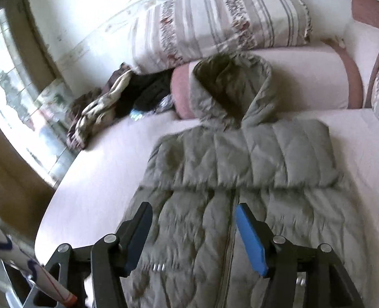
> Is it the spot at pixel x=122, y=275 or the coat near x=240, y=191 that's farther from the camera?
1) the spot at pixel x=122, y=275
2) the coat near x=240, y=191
2
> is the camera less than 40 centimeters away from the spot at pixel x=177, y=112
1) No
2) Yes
1
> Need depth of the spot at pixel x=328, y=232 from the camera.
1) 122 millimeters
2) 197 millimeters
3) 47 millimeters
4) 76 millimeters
2
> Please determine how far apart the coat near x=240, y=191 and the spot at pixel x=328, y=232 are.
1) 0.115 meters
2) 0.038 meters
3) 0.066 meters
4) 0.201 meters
4
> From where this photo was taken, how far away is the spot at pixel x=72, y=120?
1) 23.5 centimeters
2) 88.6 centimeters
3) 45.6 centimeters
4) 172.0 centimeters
2
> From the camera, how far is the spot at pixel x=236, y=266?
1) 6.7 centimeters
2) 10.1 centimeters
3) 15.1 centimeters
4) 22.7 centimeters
4
